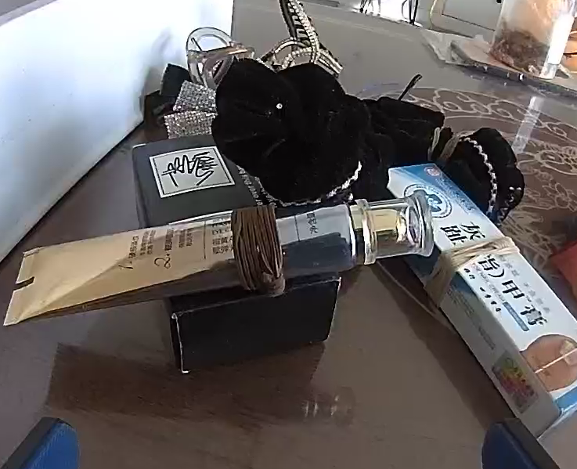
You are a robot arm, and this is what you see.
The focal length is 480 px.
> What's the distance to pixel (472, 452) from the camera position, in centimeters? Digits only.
14.8
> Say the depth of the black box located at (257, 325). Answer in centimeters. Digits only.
15.4
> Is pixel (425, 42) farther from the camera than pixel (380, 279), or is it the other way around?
pixel (425, 42)
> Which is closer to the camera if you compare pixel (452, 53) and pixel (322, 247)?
pixel (322, 247)
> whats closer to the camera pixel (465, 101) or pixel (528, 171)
pixel (528, 171)
